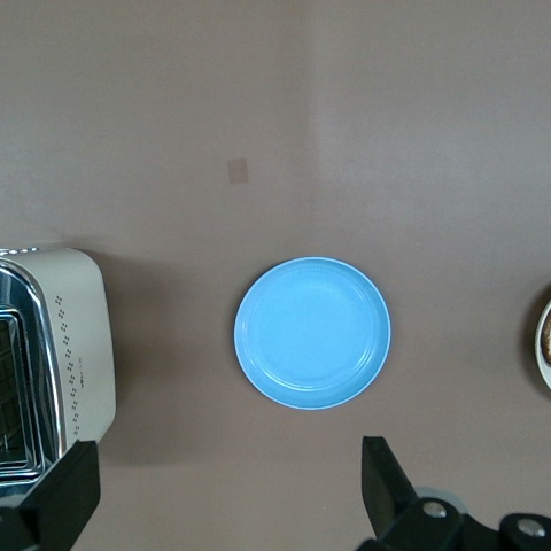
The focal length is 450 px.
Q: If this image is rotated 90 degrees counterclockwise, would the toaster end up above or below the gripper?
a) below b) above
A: a
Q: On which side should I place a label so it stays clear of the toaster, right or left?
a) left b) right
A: b
